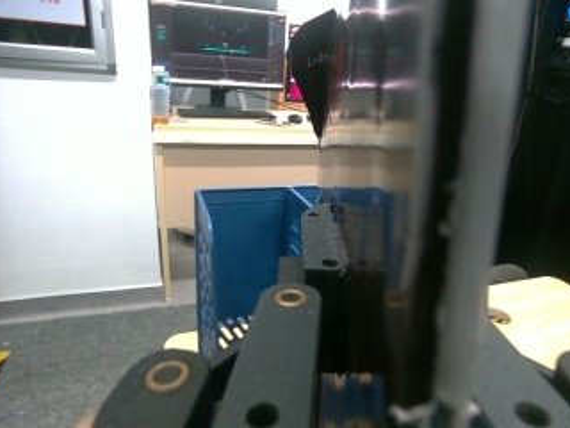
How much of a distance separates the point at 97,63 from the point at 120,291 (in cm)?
86.6

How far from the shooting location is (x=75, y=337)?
1426 millimetres

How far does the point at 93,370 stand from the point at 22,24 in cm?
111.5

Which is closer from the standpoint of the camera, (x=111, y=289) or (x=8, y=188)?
(x=8, y=188)

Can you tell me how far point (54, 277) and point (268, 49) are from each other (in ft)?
4.38

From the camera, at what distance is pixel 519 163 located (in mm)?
1558

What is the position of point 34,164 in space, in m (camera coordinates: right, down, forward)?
(-0.851, -0.167, 1.342)

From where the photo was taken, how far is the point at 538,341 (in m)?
0.59

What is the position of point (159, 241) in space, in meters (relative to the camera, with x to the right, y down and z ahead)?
(-0.503, 0.111, 1.574)

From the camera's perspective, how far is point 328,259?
9.1 cm

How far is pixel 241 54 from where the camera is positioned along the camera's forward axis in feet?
5.92

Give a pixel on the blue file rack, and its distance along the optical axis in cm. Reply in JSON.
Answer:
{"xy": [244, 241], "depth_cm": 36.0}

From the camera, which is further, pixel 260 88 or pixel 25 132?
pixel 260 88

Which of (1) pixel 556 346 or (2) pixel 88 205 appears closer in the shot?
(1) pixel 556 346

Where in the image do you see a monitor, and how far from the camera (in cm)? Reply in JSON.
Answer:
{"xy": [218, 45], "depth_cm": 176.7}

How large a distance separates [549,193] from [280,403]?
6.441 ft

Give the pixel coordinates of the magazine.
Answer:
(421, 179)

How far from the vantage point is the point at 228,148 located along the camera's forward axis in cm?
153.2

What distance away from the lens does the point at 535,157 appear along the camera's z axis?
5.138 feet

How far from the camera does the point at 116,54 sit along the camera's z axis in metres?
1.30
